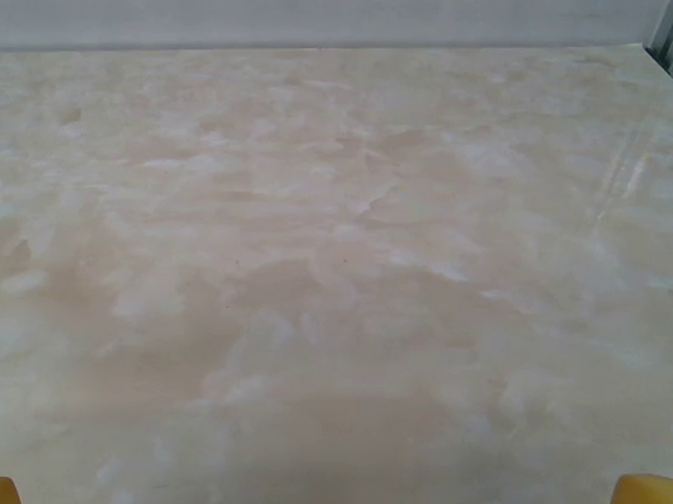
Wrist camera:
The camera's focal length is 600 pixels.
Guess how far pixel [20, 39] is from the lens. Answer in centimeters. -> 42.4cm
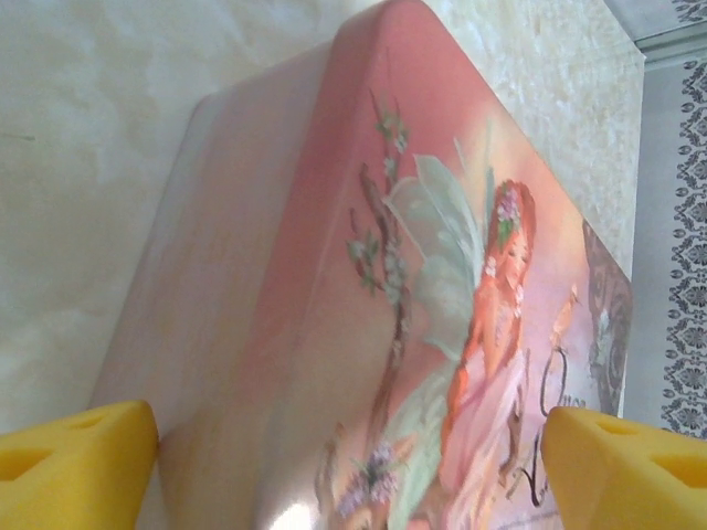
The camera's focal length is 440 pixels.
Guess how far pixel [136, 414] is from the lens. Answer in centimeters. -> 8.6cm
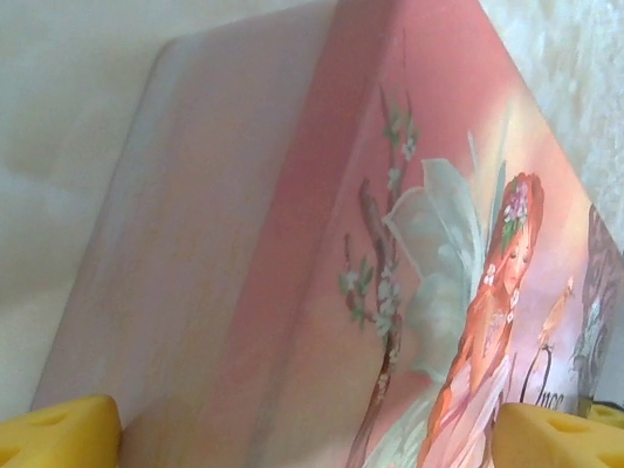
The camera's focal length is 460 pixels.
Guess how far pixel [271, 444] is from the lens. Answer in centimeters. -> 7.0cm
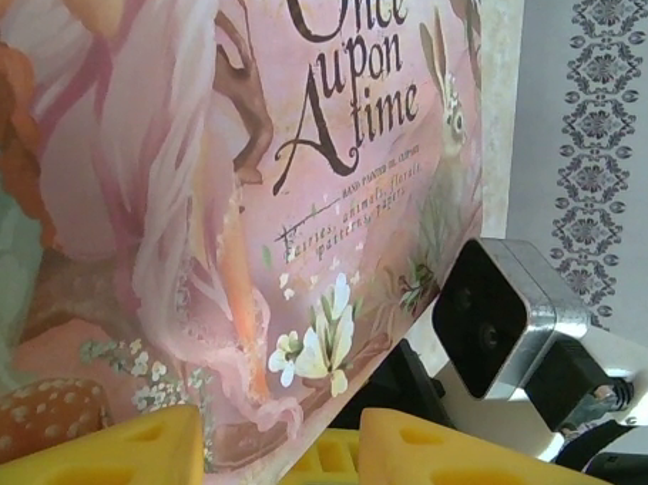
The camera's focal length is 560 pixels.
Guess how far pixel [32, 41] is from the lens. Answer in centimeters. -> 6.6cm
